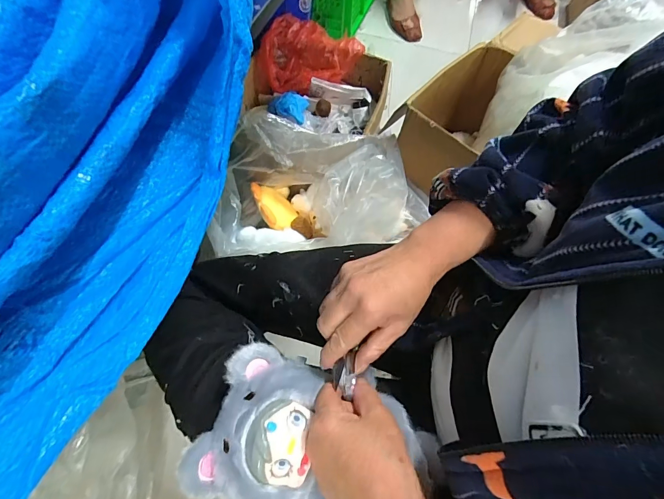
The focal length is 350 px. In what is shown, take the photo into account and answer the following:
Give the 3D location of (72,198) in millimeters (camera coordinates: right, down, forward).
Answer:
(-123, -24, 166)

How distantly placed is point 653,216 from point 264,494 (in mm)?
308

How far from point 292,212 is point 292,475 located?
542 millimetres

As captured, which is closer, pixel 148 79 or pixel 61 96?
pixel 61 96

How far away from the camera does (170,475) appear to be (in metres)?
0.622

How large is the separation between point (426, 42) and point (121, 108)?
127.3 cm

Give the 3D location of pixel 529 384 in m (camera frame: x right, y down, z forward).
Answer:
(0.119, 0.081, 0.212)

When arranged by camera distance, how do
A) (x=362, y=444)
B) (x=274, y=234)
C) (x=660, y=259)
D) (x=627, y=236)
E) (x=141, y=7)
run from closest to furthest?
(x=660, y=259) < (x=627, y=236) < (x=141, y=7) < (x=362, y=444) < (x=274, y=234)

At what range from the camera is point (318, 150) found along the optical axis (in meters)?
0.637

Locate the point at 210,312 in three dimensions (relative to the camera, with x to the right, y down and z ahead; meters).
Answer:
(-0.159, 0.082, 0.459)

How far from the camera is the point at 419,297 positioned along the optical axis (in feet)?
0.991

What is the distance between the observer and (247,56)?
8.88 inches

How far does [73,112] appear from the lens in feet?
0.519

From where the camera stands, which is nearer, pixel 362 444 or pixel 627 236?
pixel 627 236

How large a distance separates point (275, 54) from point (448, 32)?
0.786m

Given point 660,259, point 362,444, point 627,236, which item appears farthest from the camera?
point 362,444

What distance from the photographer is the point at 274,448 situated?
269 mm

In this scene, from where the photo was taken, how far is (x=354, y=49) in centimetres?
75.8

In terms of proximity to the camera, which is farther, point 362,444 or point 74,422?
point 362,444

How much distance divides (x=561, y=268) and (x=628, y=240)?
3.7cm

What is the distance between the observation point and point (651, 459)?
0.139 m

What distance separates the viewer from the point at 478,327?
0.294 m

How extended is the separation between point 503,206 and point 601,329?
0.433 ft
